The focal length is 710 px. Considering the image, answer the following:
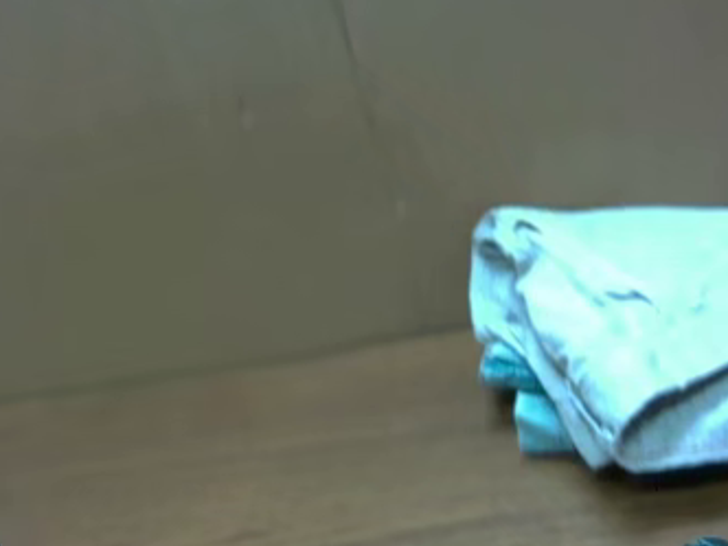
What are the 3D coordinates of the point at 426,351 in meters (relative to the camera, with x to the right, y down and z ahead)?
(0.054, 0.069, 0.620)

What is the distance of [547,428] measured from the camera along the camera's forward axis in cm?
42.4

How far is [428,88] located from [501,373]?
9.23 inches

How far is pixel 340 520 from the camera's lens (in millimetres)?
431

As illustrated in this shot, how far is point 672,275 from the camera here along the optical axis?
1.327 feet

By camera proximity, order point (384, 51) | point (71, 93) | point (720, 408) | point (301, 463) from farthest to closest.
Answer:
point (71, 93) > point (384, 51) > point (301, 463) > point (720, 408)

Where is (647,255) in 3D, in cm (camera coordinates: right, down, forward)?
(16.7, -1.0, 42.7)

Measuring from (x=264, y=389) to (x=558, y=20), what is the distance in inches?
15.15

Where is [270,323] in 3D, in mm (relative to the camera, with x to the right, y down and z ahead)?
(-89, 49, 676)

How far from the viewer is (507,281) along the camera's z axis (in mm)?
553

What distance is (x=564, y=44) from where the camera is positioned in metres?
0.54

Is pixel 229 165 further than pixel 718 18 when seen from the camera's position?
Yes

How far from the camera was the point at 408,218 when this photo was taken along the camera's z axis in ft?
2.00

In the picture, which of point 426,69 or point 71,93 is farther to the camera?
point 71,93

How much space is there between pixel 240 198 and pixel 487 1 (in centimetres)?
25.7

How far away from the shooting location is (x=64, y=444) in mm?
640

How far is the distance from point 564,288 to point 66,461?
0.45m

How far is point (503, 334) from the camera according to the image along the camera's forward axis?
47.2cm

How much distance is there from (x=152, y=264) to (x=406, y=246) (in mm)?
241

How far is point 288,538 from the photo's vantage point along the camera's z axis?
42.8 cm

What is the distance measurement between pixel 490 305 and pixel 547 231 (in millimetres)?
84

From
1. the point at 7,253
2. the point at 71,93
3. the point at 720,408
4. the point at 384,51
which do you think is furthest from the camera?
the point at 7,253
